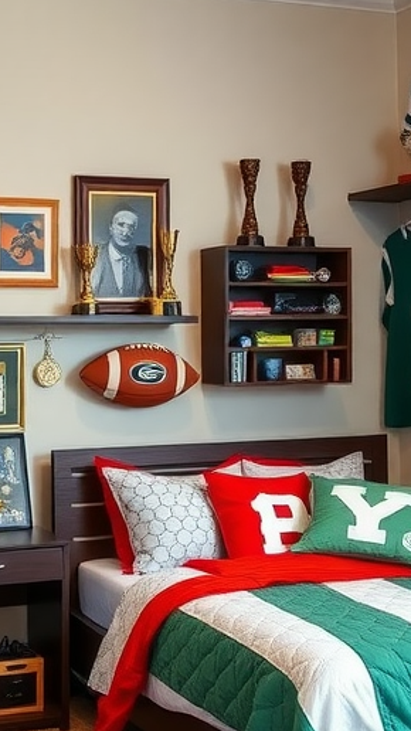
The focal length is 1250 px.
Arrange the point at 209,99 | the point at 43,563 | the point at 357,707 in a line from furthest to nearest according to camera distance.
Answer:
1. the point at 209,99
2. the point at 43,563
3. the point at 357,707

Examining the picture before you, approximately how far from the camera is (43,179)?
4.53m

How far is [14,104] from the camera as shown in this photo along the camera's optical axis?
4.49 meters

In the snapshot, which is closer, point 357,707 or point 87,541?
point 357,707

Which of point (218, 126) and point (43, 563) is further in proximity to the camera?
point (218, 126)

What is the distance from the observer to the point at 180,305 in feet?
15.6

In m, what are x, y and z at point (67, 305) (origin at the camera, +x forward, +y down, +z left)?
(4.57, -0.22, 0.51)

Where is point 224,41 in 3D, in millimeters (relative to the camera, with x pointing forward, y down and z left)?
(4847, -1234, -70)

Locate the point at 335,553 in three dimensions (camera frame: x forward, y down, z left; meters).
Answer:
(4.02, 0.61, -0.42)

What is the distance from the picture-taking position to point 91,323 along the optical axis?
14.8ft

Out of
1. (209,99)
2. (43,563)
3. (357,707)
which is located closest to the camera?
(357,707)

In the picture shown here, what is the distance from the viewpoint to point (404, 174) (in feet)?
16.3

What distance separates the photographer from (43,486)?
4537 mm

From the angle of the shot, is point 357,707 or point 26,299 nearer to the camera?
point 357,707

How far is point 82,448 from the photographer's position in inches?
181

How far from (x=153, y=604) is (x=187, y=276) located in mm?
1559

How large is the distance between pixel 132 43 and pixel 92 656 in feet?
7.36

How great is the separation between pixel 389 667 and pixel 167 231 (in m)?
2.24

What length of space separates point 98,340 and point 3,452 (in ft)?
1.81

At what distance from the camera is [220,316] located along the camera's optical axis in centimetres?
467

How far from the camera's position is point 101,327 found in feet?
15.2

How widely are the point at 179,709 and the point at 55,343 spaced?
1616 mm

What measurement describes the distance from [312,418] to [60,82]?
5.37ft
